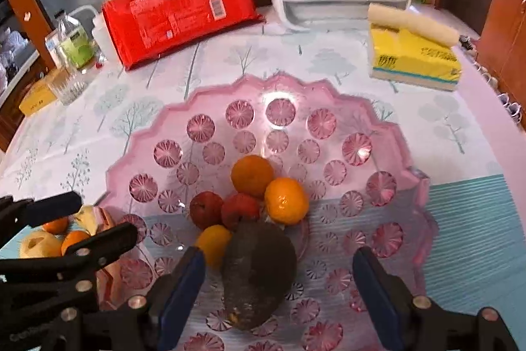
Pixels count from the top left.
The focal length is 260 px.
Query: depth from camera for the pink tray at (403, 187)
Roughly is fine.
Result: I'd estimate 18 cm.
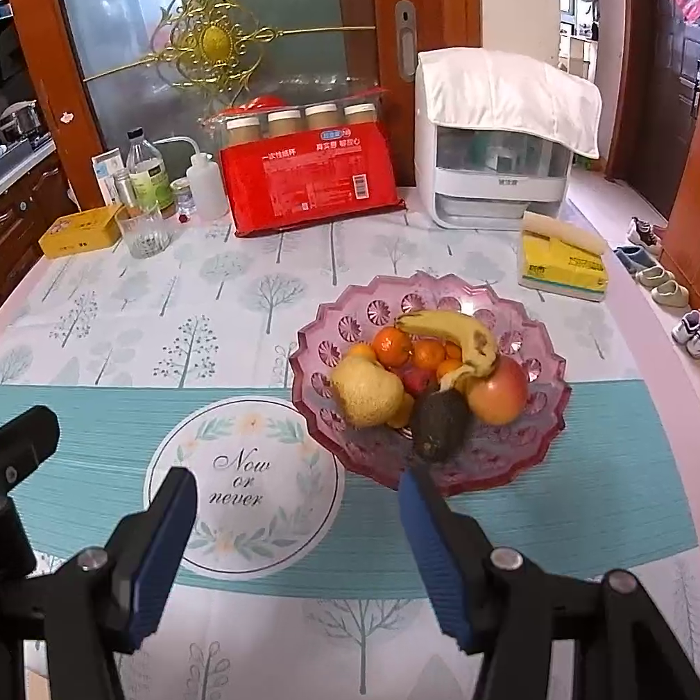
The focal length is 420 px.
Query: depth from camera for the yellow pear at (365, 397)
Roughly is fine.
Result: I'd estimate 36 cm.
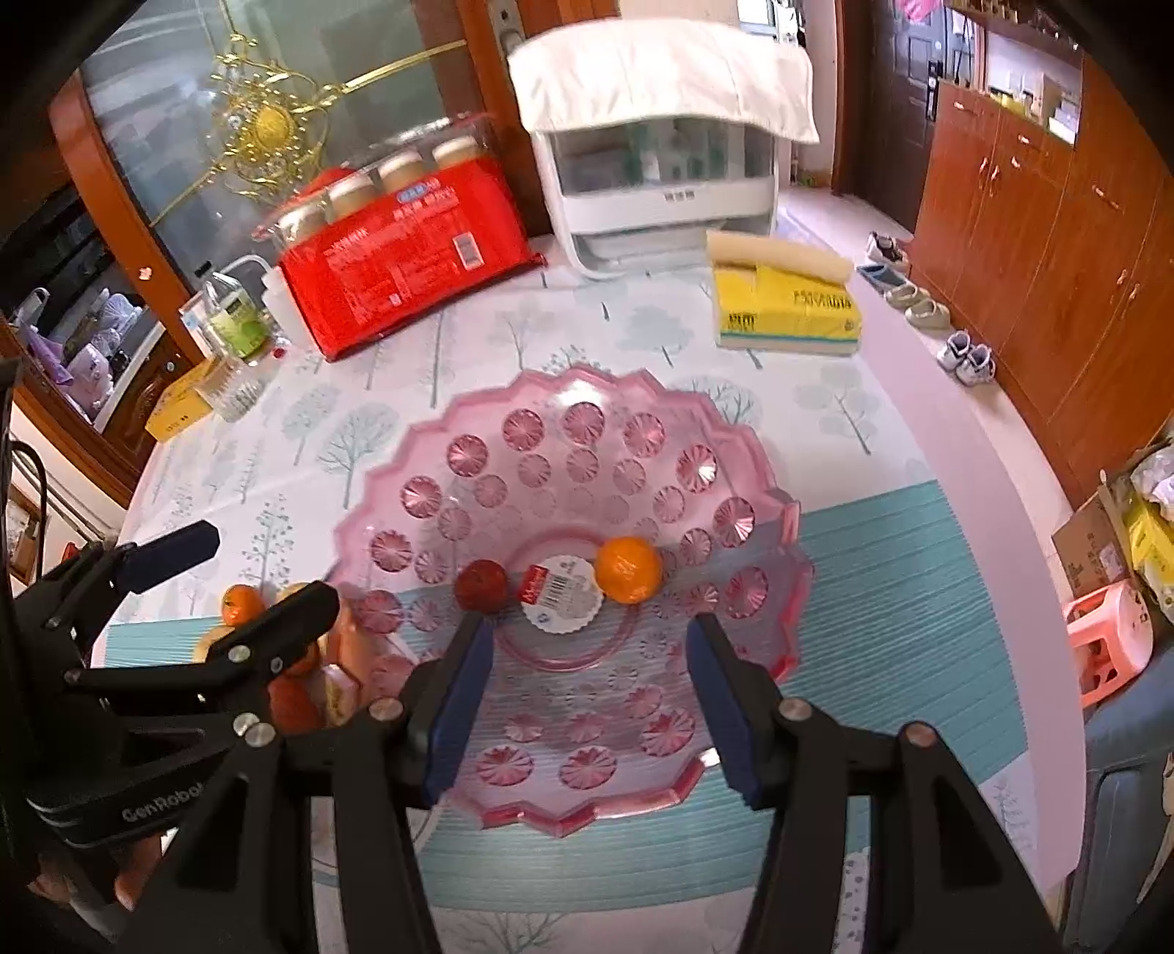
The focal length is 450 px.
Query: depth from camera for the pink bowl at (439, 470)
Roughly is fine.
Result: I'd estimate 30 cm.
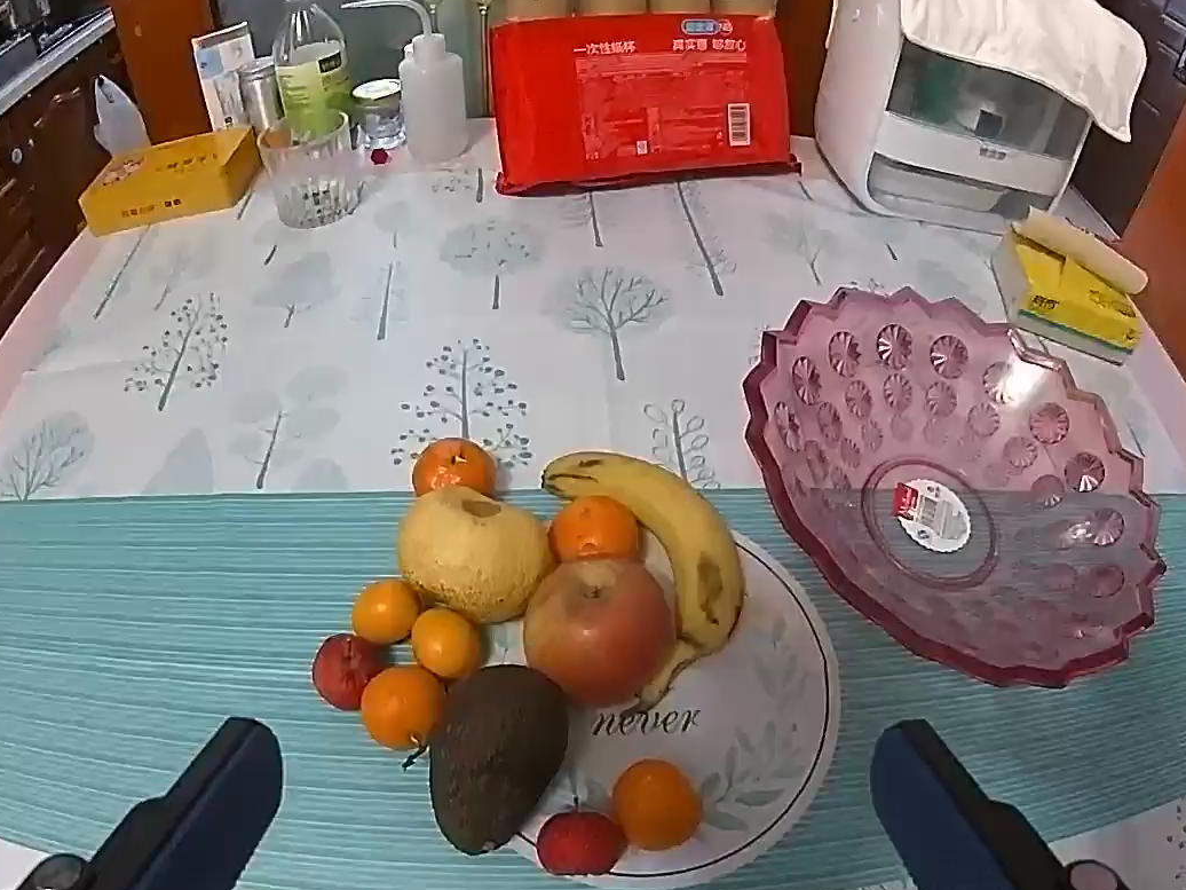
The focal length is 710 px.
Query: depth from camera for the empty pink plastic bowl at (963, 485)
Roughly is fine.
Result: I'd estimate 41 cm.
